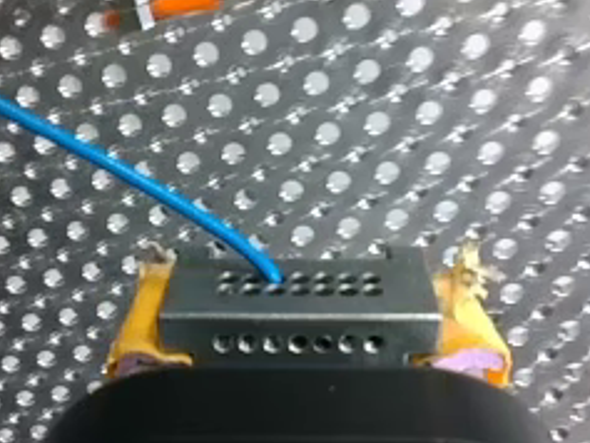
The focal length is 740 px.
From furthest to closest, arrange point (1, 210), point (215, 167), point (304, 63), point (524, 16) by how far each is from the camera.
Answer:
point (1, 210), point (215, 167), point (304, 63), point (524, 16)

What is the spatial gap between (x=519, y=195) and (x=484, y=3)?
0.07m

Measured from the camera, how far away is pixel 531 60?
0.905ft

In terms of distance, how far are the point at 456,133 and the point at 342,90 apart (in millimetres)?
47

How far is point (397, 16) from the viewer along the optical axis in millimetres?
279

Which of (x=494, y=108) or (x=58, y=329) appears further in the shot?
(x=58, y=329)

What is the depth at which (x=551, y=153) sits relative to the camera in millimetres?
286

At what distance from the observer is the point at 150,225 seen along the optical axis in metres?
0.33

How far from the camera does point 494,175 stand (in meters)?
0.29

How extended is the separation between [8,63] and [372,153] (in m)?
0.15

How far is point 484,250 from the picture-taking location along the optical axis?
304 millimetres

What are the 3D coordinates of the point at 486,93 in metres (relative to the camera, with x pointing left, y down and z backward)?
(-0.072, -0.048, -0.283)

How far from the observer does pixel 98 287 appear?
0.34 meters

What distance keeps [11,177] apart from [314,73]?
14.5 centimetres

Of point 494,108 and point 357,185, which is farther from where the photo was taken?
point 357,185

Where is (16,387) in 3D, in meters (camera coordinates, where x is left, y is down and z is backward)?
(0.141, 0.084, -0.375)

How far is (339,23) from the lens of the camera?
0.931 ft

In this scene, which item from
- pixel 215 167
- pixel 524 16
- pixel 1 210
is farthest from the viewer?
pixel 1 210

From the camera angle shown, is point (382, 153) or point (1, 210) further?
point (1, 210)

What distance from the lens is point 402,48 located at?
0.28 metres

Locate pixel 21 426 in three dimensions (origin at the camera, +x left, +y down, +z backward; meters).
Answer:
(0.142, 0.107, -0.385)

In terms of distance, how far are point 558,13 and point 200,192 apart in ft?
0.51
